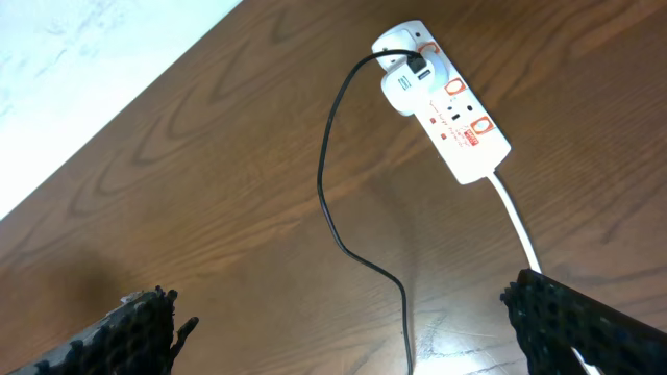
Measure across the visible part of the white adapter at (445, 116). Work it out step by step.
True size ~ 21.0 cm
Endpoints: (384, 32), (488, 175)
Size in the image = sqrt((488 - 384)**2 + (175 - 32)**2) = 177 px
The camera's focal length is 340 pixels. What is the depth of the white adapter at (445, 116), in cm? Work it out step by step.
Distance = focal length * true size / size in the image = 340 * 21.0 / 177 = 40.3 cm
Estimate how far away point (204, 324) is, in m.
0.528
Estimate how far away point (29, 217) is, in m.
0.720
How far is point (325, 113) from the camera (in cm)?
46.9
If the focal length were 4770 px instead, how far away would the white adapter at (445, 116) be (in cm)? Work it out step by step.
Distance = focal length * true size / size in the image = 4770 * 21.0 / 177 = 565.9 cm
